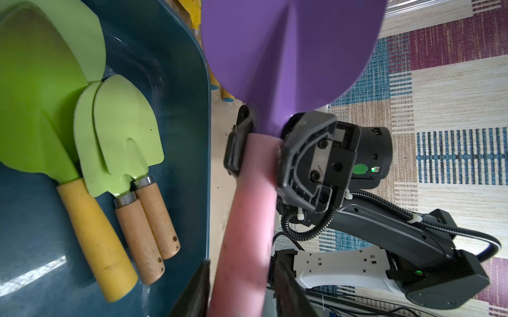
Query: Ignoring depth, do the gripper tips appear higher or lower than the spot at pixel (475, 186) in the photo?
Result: lower
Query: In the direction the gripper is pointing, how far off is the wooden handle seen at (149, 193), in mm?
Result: 89 mm
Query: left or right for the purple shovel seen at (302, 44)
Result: right
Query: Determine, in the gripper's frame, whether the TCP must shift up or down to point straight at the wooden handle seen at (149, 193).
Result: down
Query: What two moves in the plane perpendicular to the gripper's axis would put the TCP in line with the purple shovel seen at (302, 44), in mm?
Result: 27 mm right / 94 mm up
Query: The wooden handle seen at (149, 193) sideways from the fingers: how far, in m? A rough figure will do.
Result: 0.10 m left
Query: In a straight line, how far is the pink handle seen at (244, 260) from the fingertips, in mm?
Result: 22 mm
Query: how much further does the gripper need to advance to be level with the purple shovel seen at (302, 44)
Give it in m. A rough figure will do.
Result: 0.04 m
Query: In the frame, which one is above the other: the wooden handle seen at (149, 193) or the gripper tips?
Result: the wooden handle seen at (149, 193)
